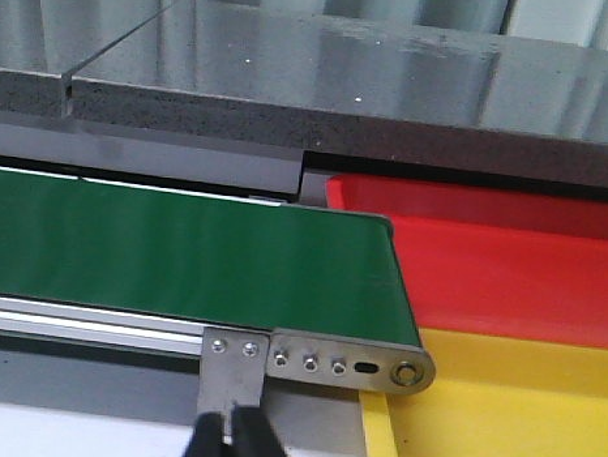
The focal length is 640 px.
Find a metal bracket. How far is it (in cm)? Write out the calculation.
Location: (232, 362)
Edges: (200, 378), (262, 385)
Apparent size = √((262 - 200)² + (385 - 378)²) = 62 px
Real size ≈ 3.2 cm
Depth = focal length · real size / apparent size = 640 · 3.2 / 62 = 33.0 cm
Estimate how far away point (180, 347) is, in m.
0.325
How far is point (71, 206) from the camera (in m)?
0.411
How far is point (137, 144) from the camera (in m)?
0.626
